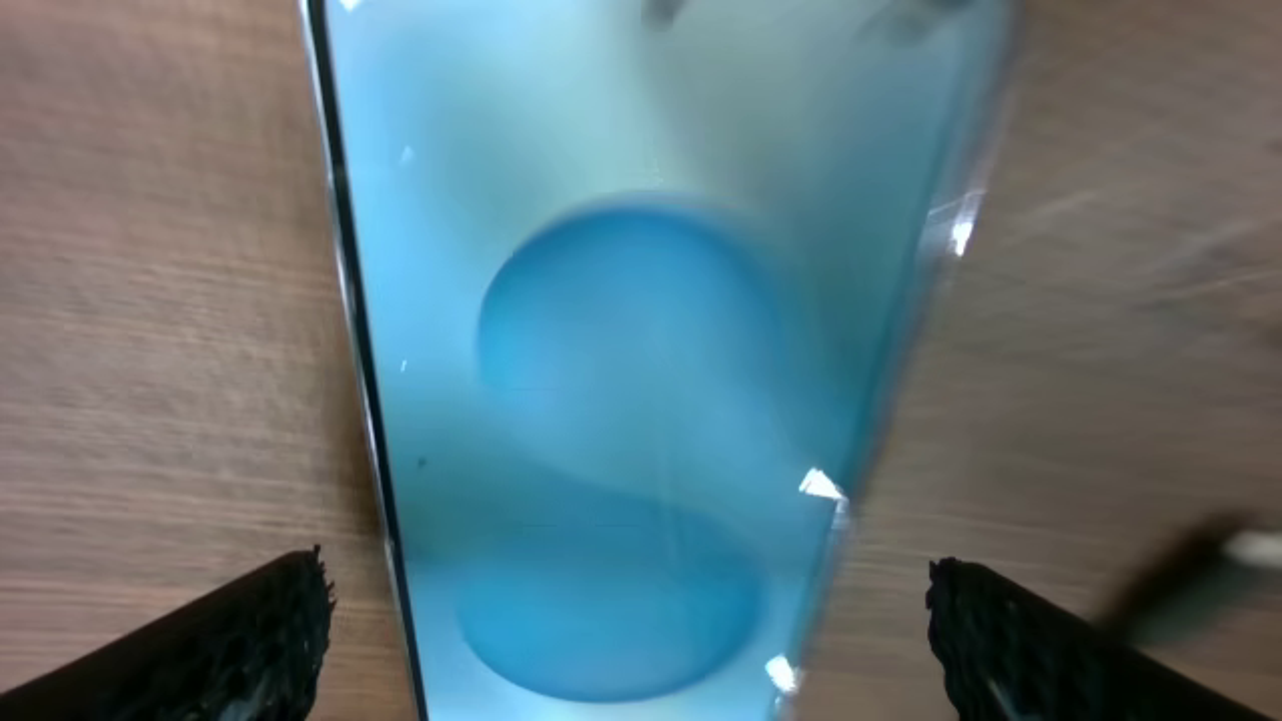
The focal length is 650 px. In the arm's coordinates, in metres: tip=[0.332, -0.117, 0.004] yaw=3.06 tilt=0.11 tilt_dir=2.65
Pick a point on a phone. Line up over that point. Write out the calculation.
Phone: pixel (652, 187)
Going straight down, the gripper lands at: (630, 545)
Offset right in the image ≈ 0.003 m
Offset up in the image ≈ 0.056 m
Image right, in the arm's axes = (cos(yaw), sin(yaw)) = (cos(3.06), sin(3.06)) = (-0.997, 0.082)
Image up, in the arm's axes = (-sin(yaw), cos(yaw)) = (-0.082, -0.997)
Move = offset right × image right + offset up × image up = 0.003 × (-0.997, 0.082) + 0.056 × (-0.082, -0.997) = (-0.008, -0.056) m
Goal = tip + move = (0.332, -0.117) + (-0.008, -0.056) = (0.324, -0.173) m
Length of the move = √((-0.008)² + (-0.056)²) = 0.057 m
Lined up already (within 0.02 m)? 0.057 ≥ 0.02, so no
